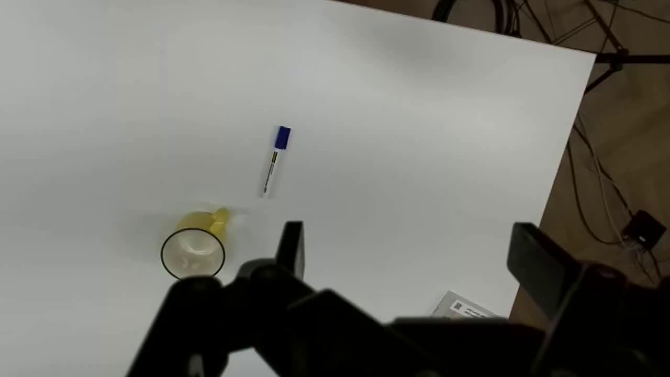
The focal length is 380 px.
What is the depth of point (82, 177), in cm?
61.9
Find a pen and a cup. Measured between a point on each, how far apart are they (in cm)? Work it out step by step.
Pen: pixel (285, 131), depth ≈ 64.7 cm
Cup: pixel (191, 250), depth ≈ 67.9 cm
Difference across the image ≈ 26.6 cm
Depth difference = 67.9 - 64.7 = 3.2 cm
Total distance = √(difference across the image² + depth difference²) = √(26.6² + 3.2²) = 26.8 cm
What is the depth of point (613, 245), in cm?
198.8
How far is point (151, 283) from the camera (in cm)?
69.8
